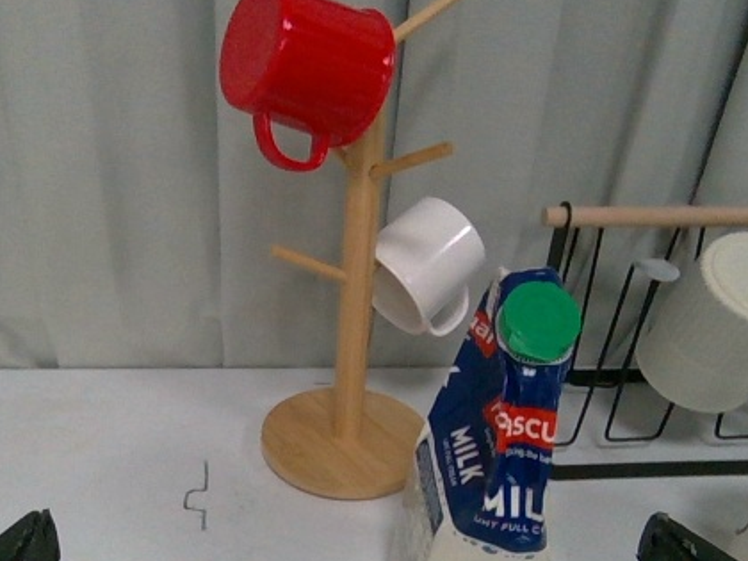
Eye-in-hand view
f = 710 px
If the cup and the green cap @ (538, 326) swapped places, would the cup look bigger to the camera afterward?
Yes.
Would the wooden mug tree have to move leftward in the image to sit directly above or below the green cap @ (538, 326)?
No.
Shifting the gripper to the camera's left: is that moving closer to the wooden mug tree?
No.
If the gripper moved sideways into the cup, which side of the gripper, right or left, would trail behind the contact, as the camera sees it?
Left.
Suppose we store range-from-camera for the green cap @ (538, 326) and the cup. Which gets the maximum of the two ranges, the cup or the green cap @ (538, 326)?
The cup.
